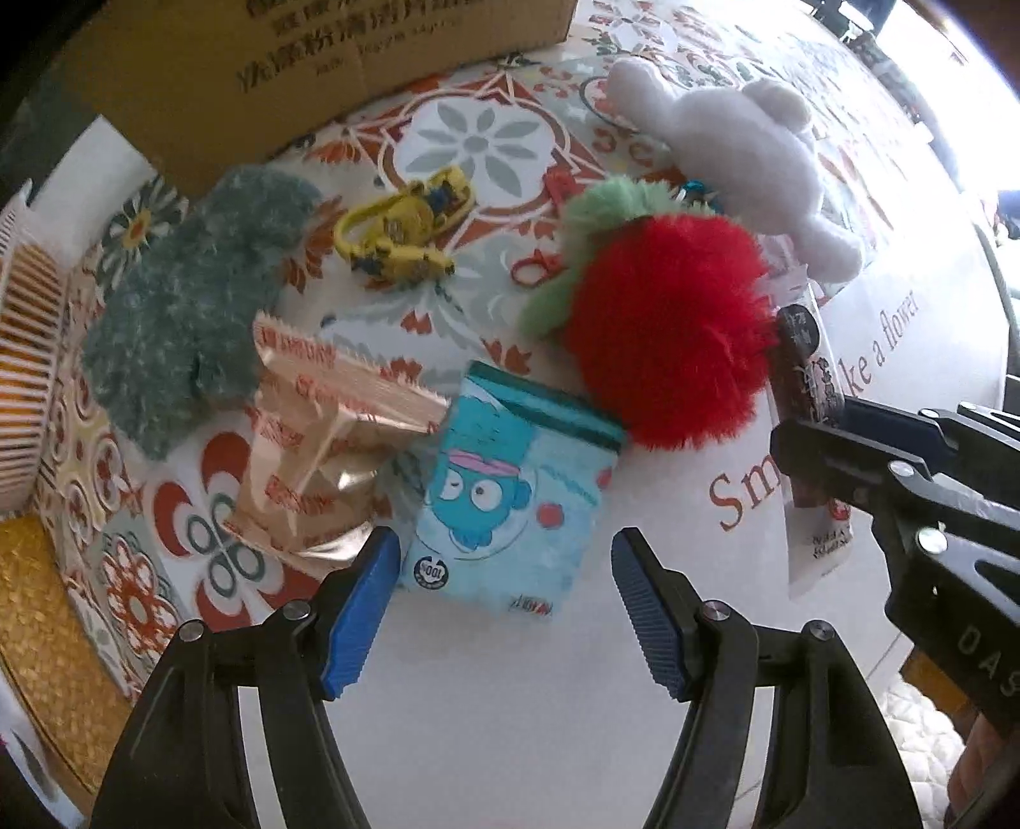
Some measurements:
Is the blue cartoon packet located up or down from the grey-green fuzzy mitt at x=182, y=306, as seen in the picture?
down

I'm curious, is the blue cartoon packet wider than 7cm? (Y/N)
N

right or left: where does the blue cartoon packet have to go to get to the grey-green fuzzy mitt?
left

